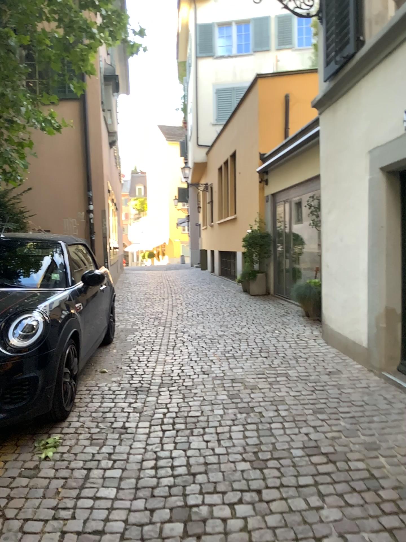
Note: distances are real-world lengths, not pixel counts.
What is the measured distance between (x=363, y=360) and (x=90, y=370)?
2.72 meters

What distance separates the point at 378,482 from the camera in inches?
93.2

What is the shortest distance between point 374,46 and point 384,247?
1.73m

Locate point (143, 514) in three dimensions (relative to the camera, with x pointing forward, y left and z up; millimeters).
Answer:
(2207, 287, -1226)

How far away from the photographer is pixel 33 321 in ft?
9.97

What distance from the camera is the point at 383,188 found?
4.02m

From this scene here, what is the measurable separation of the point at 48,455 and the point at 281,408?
5.62 feet

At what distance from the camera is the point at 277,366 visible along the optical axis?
15.1 ft

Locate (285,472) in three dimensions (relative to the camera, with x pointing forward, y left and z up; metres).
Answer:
(2.52, -0.47, -1.16)

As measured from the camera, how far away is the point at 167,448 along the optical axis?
2.90 m

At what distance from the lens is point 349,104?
15.2 feet

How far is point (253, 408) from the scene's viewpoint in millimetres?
3500

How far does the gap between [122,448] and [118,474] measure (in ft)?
1.05

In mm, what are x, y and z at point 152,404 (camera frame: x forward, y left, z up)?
(3678, 409, -1142)

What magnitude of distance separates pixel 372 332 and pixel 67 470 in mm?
2873

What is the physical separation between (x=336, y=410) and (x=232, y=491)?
1.33m

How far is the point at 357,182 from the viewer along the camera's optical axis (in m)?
4.43

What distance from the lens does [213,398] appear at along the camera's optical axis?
12.4 feet
